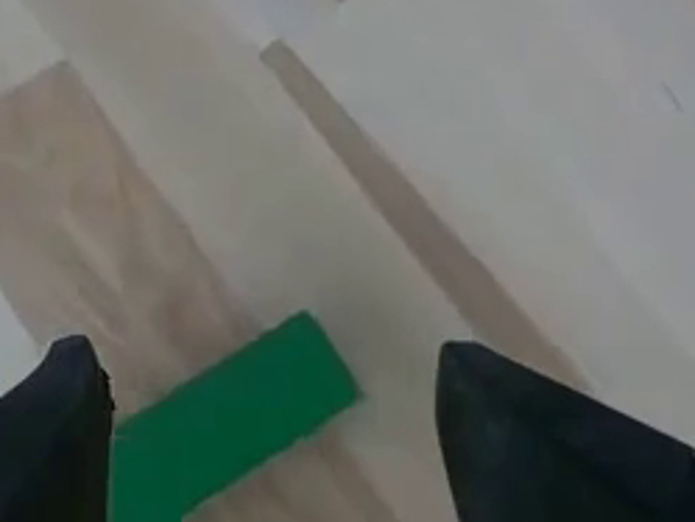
**I'm checking: point (394,166) further than 0.5 meters from the camera?**
no

**Does point (690,143) lie beyond 0.1 meters of the camera?**
yes

**What's the camera depth reading for point (341,32)?**
roughly 0.247 meters

**What depth would a depth sensor at the camera report for point (48,411)?**
roughly 0.081 meters

**Tell me if point (143,381) is beyond 0.34 meters from the camera.**
no

